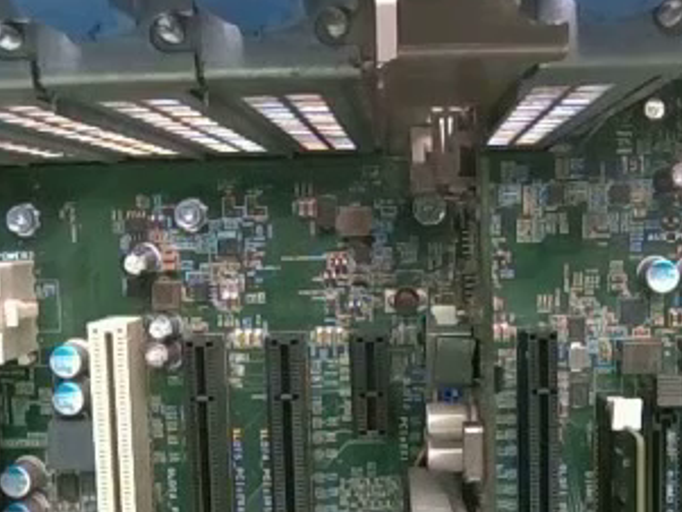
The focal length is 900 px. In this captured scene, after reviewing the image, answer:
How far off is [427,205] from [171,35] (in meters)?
0.114

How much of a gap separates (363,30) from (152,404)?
0.456 feet

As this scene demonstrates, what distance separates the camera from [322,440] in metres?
0.222

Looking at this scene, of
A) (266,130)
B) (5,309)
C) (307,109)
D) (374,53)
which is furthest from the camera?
(5,309)

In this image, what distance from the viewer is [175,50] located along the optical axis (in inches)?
4.46

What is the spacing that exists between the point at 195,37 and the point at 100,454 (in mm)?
130

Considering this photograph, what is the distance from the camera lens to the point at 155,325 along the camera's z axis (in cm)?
21.5

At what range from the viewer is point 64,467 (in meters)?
0.223

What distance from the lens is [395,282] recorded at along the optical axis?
0.722ft

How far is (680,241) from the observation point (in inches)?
8.41

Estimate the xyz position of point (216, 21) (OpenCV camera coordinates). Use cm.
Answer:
(-1.5, -2.9, 11.2)

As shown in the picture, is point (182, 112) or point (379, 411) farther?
point (379, 411)

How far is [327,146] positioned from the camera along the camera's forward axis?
0.202m

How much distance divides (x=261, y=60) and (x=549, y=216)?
121mm

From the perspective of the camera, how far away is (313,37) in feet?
0.367

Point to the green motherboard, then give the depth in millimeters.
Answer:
(361,266), 221 millimeters

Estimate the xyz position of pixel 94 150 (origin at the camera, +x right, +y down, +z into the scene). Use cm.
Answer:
(-5.2, -2.2, 19.5)

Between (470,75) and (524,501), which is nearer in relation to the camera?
(470,75)
